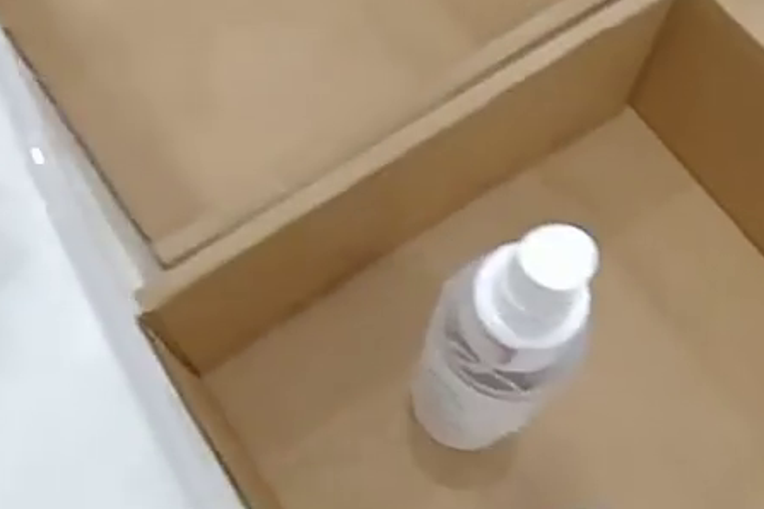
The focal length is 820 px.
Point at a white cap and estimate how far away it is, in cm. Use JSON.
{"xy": [551, 270], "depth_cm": 16.2}
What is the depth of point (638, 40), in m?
0.279
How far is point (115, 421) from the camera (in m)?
0.298
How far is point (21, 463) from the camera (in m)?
0.296
